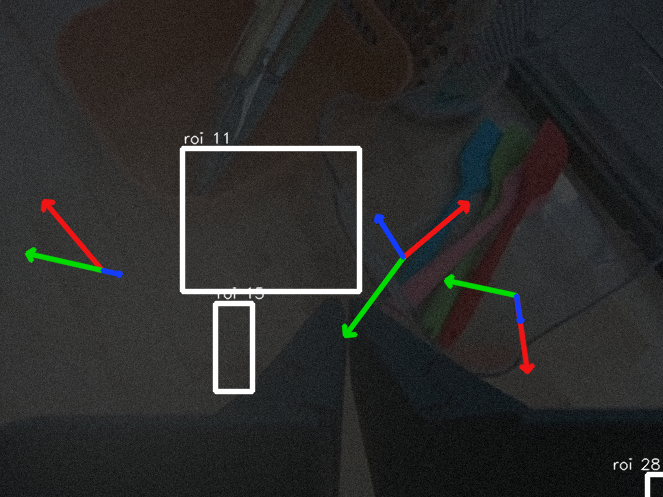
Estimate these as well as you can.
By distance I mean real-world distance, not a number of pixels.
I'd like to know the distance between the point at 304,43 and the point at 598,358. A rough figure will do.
0.32 m
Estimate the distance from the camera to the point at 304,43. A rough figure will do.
0.31 m
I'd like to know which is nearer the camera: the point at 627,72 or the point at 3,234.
the point at 3,234
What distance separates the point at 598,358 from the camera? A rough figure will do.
0.35 m
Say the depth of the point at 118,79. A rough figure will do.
0.32 m
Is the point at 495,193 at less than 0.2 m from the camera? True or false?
false
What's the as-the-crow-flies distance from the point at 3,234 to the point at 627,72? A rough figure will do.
0.46 m
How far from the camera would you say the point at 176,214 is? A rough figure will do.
0.28 m
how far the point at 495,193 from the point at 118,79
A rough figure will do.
0.30 m
